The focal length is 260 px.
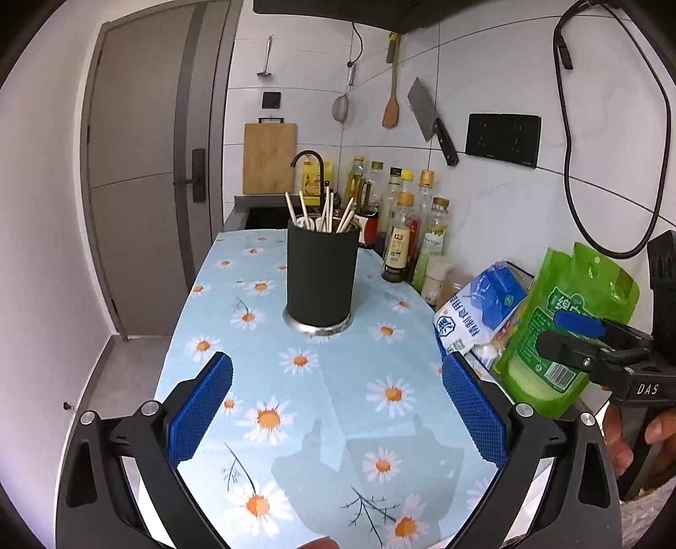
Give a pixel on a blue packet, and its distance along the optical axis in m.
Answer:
(482, 313), 0.371 m

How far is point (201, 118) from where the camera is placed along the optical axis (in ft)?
3.199

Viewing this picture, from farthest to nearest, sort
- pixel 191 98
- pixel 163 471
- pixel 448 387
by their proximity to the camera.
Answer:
1. pixel 191 98
2. pixel 448 387
3. pixel 163 471

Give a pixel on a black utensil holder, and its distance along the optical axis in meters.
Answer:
(320, 277), 0.368 meters

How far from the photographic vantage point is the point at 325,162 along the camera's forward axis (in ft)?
4.001

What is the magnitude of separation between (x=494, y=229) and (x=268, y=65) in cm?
126.6

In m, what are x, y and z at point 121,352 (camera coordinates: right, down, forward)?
(-1.492, 0.481, 1.276)

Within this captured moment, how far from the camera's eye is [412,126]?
60.8 cm

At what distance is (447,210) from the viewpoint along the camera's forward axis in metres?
0.486

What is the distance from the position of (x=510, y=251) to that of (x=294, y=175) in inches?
44.06

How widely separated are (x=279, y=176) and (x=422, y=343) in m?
1.115

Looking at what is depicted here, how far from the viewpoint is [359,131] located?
0.969 meters

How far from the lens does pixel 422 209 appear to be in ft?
1.728

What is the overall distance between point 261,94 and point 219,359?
4.411 ft

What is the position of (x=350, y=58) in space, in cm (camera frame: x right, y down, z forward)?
(5.3, -115.9, 98.2)

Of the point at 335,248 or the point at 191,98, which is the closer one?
the point at 335,248

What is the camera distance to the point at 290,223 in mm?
360

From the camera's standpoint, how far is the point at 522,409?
63mm

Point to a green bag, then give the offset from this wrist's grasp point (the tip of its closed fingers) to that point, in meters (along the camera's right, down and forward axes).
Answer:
[530,345], offset (0.264, 0.052, 0.153)

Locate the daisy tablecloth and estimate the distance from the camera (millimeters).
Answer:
(296, 401), 287 millimeters

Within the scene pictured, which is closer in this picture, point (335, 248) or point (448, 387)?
point (448, 387)
